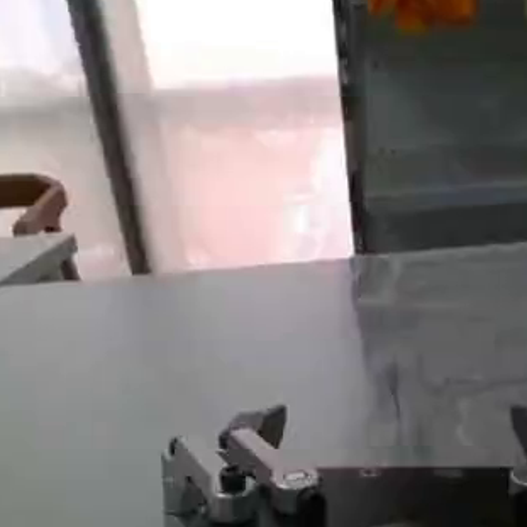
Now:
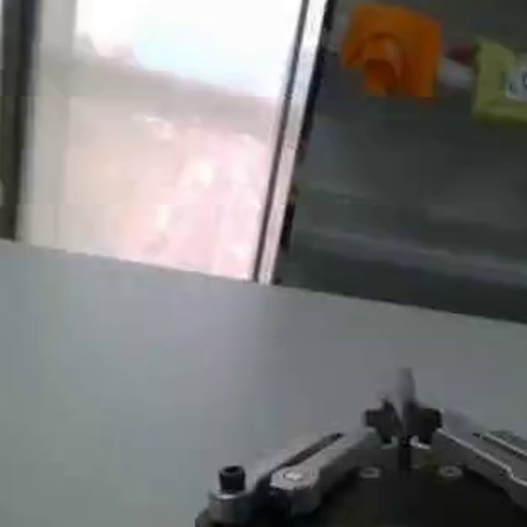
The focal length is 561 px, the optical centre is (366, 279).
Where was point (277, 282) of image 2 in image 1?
[363, 255]
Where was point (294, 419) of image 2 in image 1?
[292, 401]
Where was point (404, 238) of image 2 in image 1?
[492, 174]
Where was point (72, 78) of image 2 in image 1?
[154, 116]
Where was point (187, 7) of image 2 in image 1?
[232, 13]
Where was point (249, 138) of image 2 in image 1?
[324, 120]
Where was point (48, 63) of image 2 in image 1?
[132, 109]
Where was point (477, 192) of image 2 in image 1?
out of view
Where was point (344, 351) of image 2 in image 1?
[372, 314]
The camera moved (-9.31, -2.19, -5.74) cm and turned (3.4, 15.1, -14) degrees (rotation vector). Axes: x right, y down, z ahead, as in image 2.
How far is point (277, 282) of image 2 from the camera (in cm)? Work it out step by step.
Same point in image 1: (363, 255)
Lens distortion: small
Without the rotation = (363, 255) rotated by (-3.4, -15.1, 14) degrees = (215, 269)
Shift in x = 215 − 277 = -62 px
Pixels from centre = 215 − 366 = -151 px
Depth = (focal length × move right − pixels from centre × move ahead) ÷ shift = (561 × (-9.31) − (-151) × (-5.74)) ÷ (-62) = (-5222.91 − 866.74) ÷ (-62) = -6089.65 ÷ (-62) = 98.2 cm
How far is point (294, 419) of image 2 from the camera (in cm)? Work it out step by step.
Same point in image 1: (292, 401)
Lens distortion: small
Without the rotation = (292, 401) rotated by (-3.4, -15.1, 14) degrees = (96, 405)
Shift in x = 96 − 294 = -198 px
Pixels from centre = 96 − 366 = -270 px
Depth = (focal length × move right − pixels from centre × move ahead) ÷ shift = (561 × (-9.31) − (-270) × (-5.74)) ÷ (-198) = (-5222.91 − 1549.8) ÷ (-198) = -6772.71 ÷ (-198) = 34.2 cm
